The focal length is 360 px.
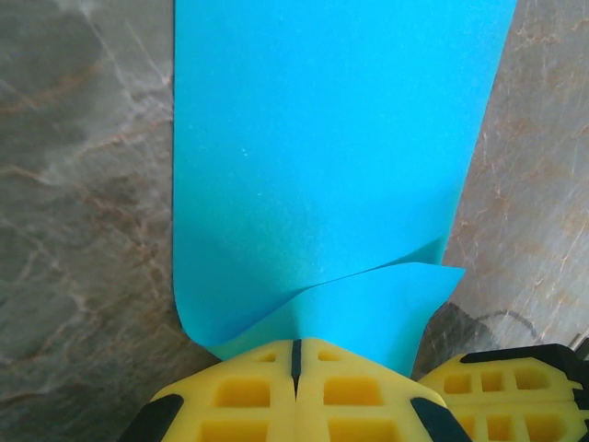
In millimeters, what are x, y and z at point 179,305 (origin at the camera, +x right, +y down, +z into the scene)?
(-22, 16, 70)

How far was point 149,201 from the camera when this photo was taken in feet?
0.20

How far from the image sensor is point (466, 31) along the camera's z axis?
97 millimetres

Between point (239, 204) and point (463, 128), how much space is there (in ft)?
0.26

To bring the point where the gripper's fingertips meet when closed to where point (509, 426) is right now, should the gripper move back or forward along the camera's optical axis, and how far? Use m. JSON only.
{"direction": "forward", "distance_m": 0.021}

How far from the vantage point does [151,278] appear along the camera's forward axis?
2.55 inches

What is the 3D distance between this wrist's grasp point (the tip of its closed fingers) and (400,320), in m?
0.05

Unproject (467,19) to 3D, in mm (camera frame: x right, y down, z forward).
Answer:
(47, -54, 96)

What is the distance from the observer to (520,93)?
13.2 centimetres

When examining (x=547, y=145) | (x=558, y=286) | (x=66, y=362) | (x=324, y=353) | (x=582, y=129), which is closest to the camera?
(x=66, y=362)

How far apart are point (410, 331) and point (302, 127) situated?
0.292 feet

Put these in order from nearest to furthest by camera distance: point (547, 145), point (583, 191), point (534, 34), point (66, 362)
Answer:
point (66, 362) < point (534, 34) < point (547, 145) < point (583, 191)

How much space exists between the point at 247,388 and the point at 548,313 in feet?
0.90

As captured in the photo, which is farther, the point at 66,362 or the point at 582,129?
the point at 582,129

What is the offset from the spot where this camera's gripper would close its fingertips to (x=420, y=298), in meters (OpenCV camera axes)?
(0.044, -0.008, 0.031)

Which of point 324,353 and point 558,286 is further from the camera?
point 558,286

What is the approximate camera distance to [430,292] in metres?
0.13

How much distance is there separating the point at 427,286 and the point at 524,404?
4.8 centimetres

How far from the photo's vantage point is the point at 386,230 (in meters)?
0.10

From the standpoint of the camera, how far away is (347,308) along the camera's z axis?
0.10m

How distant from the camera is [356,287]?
10.1 centimetres

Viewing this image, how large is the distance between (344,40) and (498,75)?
74mm

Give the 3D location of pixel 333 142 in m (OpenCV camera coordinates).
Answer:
(0.010, -0.018, 0.080)

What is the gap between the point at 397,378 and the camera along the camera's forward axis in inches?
2.71

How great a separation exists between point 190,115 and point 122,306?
3.5cm

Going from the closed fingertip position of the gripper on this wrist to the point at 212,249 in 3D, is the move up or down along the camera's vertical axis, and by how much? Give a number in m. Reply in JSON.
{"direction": "up", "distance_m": 0.029}

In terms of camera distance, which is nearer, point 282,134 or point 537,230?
point 282,134
